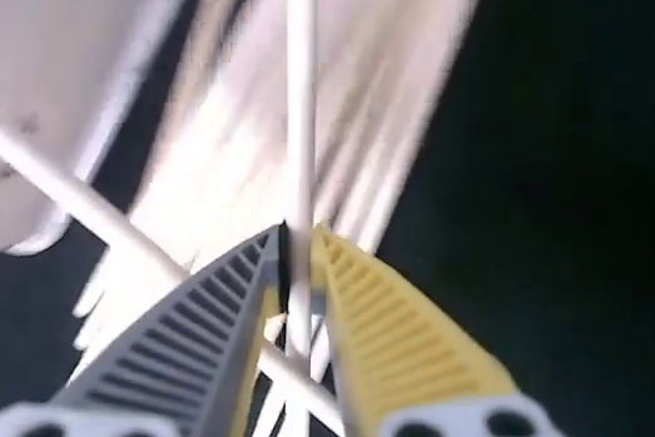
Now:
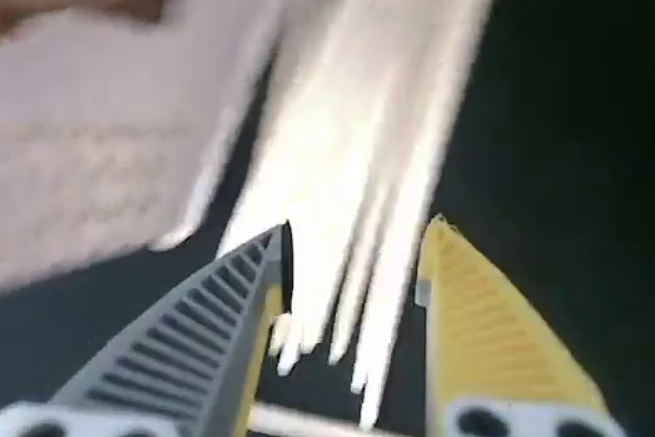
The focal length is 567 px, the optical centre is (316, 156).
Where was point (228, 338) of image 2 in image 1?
on the gripper
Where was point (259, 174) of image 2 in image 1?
[151, 180]
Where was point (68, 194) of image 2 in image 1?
out of view
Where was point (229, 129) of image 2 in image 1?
[119, 114]
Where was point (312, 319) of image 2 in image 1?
hidden
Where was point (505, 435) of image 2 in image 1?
on the gripper
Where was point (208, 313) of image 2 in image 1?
on the gripper
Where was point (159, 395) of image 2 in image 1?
on the gripper
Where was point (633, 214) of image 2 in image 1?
[597, 318]
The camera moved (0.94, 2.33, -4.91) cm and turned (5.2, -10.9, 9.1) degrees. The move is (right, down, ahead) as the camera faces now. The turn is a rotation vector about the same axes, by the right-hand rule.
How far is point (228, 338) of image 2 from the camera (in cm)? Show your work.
In image 1: it moves with the camera, so can't triangulate
Depth by eye: about 9.6 cm
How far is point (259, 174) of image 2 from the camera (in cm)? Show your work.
In image 1: (151, 180)
Lens distortion: small
With the camera's turn undone = (151, 180) rotated by (-5.2, 10.9, -9.1) degrees = (271, 247)
Disparity in y = 247 - 174 = 73 px
Pixels from centre = 247 - 156 = 91 px
Depth = (focal length * move down - pixels from centre * move ahead) / disparity = (567 * 2.33 - 91 * (-4.91)) / 73 = (1321.11 - (-446.81)) / 73 = 1767.92 / 73 = 24.2 cm
